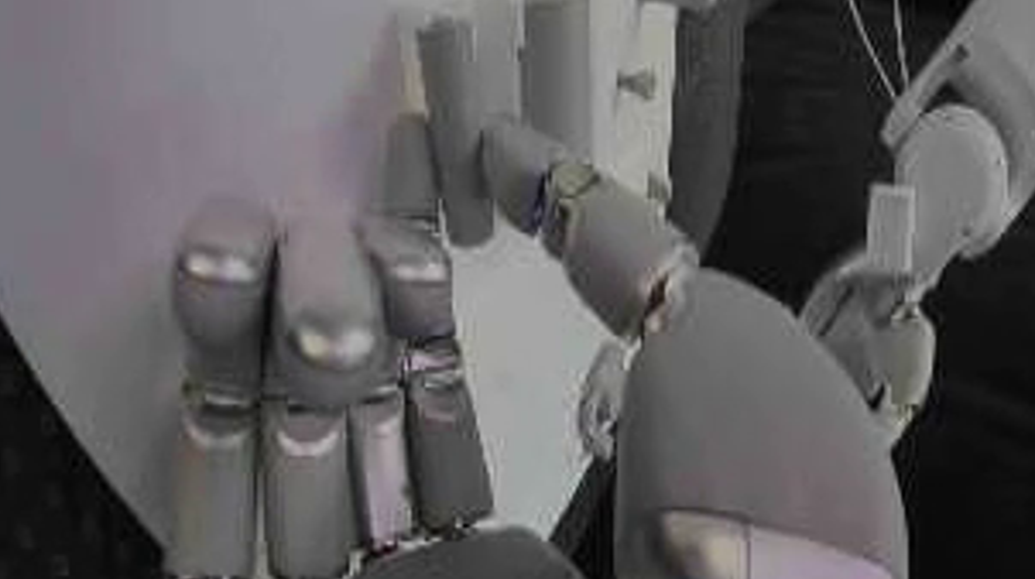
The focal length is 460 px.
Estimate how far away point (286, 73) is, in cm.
10.6
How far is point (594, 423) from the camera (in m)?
0.334
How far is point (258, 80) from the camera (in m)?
0.101
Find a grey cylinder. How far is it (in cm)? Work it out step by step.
Location: (556, 63)
Edges: (522, 66), (591, 66)
Size in the image = 591 − 522 = 69 px
Real size ≈ 2.5 cm
Depth = focal length × real size ÷ size in the image = 460 × 2.5 ÷ 69 = 16.7 cm
